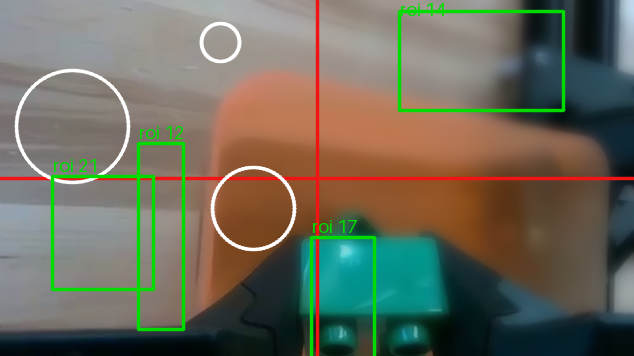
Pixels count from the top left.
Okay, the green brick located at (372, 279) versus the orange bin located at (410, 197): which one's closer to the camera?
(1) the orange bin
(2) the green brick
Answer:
2
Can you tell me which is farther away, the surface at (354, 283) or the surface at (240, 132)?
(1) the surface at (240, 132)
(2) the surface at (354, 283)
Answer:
1
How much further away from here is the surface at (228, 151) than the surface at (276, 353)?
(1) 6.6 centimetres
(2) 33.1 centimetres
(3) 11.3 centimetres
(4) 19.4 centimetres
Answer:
3
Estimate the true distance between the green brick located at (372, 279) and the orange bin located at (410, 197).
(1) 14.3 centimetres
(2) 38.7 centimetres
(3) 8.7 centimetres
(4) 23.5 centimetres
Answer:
1
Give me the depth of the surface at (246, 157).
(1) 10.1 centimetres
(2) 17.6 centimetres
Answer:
2
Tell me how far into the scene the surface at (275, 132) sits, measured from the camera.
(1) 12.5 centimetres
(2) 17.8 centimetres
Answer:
2
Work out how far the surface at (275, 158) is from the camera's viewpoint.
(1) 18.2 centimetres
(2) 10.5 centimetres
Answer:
1
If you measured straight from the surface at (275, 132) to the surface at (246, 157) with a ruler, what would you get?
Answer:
1.8 centimetres
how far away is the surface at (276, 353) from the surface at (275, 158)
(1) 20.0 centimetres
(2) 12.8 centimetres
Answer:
2
